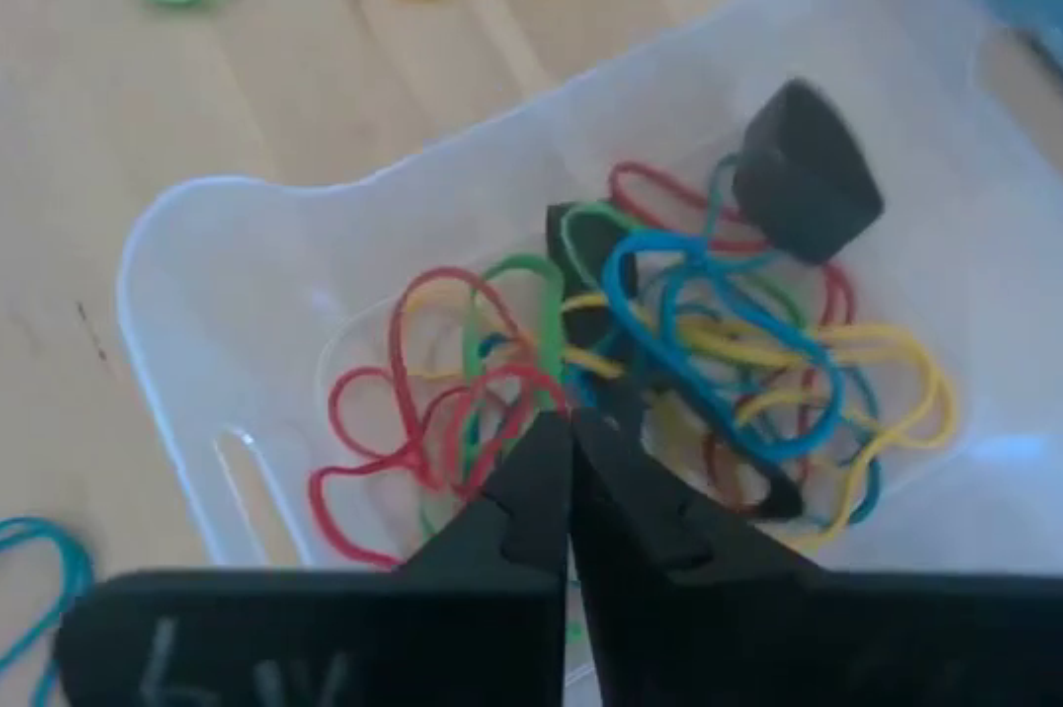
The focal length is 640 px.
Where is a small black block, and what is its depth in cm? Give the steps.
Location: (807, 192)
Endpoints: (757, 225), (849, 133)
Apparent span = √((849 - 757)² + (225 - 133)²) = 130 px
Real span ≈ 3.6 cm
Distance from the camera = focal length · real span / apparent span = 640 · 3.6 / 130 = 17.7 cm
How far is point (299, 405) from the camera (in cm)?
18.9
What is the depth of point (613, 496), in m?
0.08
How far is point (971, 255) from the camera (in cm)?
19.7
